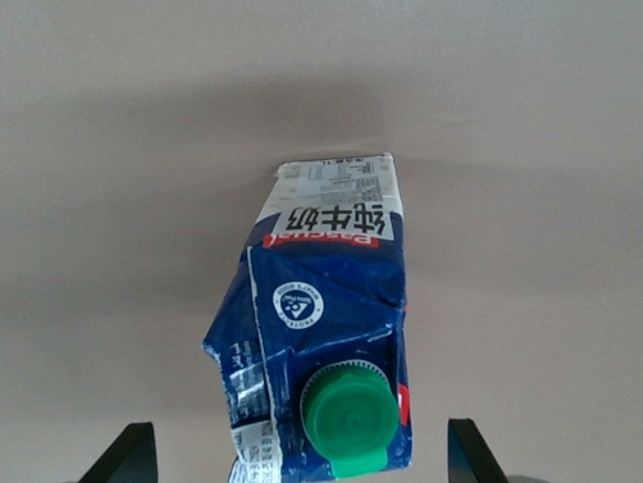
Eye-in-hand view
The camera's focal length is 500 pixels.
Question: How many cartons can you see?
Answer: One carton

Question: The surface at (99, 432) closer than 77 cm to the lens?
Answer: Yes.

Question: Report the depth value at the green cap seen at (349, 420). No need to be exact.
Answer: 16 cm.

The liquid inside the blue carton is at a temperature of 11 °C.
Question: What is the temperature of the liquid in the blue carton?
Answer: The liquid in the blue carton is at 11 °C.

Question: Give me the depth of the surface at (452, 155). No need to be exact.
Answer: 32 cm.

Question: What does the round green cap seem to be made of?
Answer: Plastic

Question: Where along the depth axis is the surface at (366, 251), counting from the camera? No need to be exact.
Answer: 19 cm.

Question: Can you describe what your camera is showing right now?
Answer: A crumpled blue and white milk carton with a green cap lies on a plain, light surface, with the dark tips of my gripper at the bottom edge.

